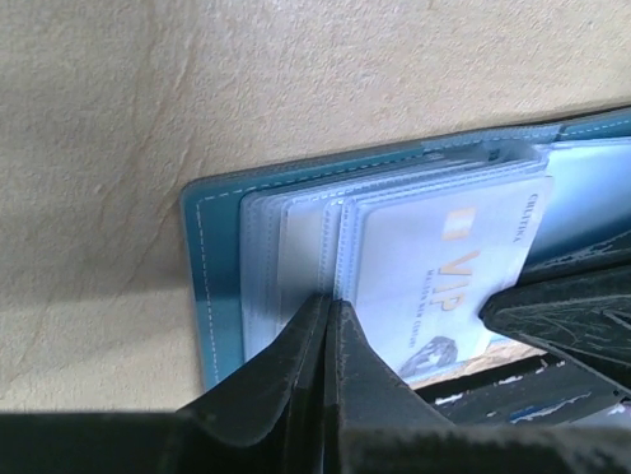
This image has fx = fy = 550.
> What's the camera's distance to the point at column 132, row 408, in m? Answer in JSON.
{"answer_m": 0.176}
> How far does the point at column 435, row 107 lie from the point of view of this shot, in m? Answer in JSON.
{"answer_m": 0.126}
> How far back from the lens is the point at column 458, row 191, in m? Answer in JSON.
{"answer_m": 0.133}
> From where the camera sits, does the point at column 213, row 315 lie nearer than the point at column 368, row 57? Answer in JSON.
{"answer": false}
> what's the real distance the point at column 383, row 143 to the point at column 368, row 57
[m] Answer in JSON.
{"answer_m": 0.025}
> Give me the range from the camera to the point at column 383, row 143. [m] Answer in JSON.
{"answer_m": 0.129}
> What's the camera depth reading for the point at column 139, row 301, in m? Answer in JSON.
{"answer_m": 0.139}
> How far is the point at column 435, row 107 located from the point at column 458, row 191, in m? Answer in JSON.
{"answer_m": 0.022}
